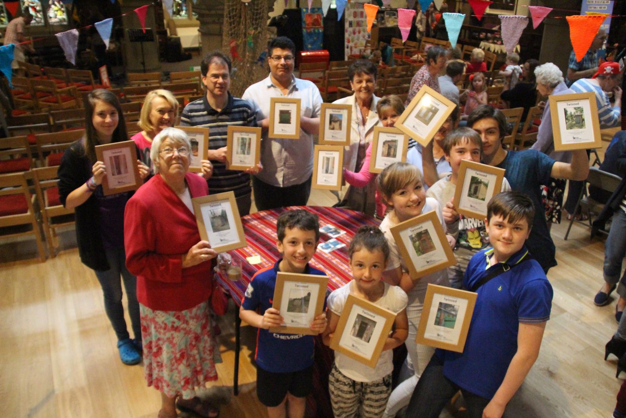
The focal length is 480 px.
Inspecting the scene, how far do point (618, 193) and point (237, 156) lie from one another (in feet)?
9.33

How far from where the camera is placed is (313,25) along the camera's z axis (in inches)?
464

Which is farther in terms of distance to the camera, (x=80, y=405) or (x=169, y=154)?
(x=80, y=405)

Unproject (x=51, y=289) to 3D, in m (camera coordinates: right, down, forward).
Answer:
(-2.17, 0.66, 3.99)

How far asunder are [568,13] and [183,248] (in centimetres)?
1037

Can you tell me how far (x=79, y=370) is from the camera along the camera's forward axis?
3139mm

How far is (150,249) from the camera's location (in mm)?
2191

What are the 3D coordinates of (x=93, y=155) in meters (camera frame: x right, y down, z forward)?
(-1.19, -0.29, 2.62)

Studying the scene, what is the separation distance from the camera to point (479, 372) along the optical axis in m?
1.96

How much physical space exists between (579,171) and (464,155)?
1.85ft

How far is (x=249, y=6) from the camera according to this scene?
19.2 feet

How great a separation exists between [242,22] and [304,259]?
4.67 metres

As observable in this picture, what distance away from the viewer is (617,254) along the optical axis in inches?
145

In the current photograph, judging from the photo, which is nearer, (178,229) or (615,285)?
(178,229)

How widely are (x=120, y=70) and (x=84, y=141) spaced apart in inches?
420

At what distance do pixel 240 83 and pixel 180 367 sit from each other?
452 centimetres

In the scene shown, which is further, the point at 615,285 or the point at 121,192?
the point at 615,285

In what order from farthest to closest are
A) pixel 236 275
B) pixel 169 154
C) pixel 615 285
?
pixel 615 285
pixel 236 275
pixel 169 154

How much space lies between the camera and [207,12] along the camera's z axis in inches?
287

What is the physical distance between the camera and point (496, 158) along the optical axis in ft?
8.51

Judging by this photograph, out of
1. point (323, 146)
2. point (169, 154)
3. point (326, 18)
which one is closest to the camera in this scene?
point (169, 154)

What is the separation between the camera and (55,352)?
10.8 feet

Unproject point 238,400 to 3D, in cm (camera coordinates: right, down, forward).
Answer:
(-45, 115, 289)
